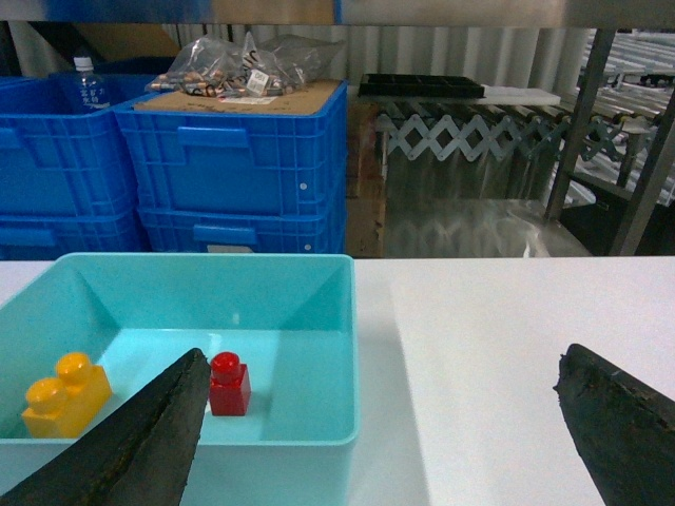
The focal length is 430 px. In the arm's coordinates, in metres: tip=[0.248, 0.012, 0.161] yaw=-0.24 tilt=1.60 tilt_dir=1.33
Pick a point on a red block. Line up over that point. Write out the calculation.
Red block: pixel (230, 385)
Where the gripper would land: below the image
Error right in the image ~ -0.107 m
Error up in the image ~ 0.195 m
Image right, in the arm's axes = (cos(yaw), sin(yaw)) = (cos(-0.24), sin(-0.24)) = (0.971, -0.238)
Image up, in the arm's axes = (-sin(yaw), cos(yaw)) = (0.238, 0.971)
Move = error right * image right + error up * image up = -0.107 * (0.971, -0.238) + 0.195 * (0.238, 0.971) = (-0.057, 0.215) m
Goal = tip + move = (0.248, 0.012) + (-0.057, 0.215) = (0.191, 0.227) m
Length of the move = sqrt((-0.057)**2 + 0.215**2) = 0.222 m
Lined up before moving (within 0.02 m)? 0.222 >= 0.02, so no
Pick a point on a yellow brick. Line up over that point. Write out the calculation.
Yellow brick: pixel (62, 395)
Where the gripper would land: below the image
Error right in the image ~ -0.236 m
Error up in the image ~ 0.169 m
Image right, in the arm's axes = (cos(yaw), sin(yaw)) = (cos(-0.24), sin(-0.24)) = (0.971, -0.238)
Image up, in the arm's axes = (-sin(yaw), cos(yaw)) = (0.238, 0.971)
Move = error right * image right + error up * image up = -0.236 * (0.971, -0.238) + 0.169 * (0.238, 0.971) = (-0.189, 0.220) m
Goal = tip + move = (0.248, 0.012) + (-0.189, 0.220) = (0.059, 0.232) m
Length of the move = sqrt((-0.189)**2 + 0.220**2) = 0.290 m
Lined up before moving (within 0.02 m)? 0.290 >= 0.02, so no
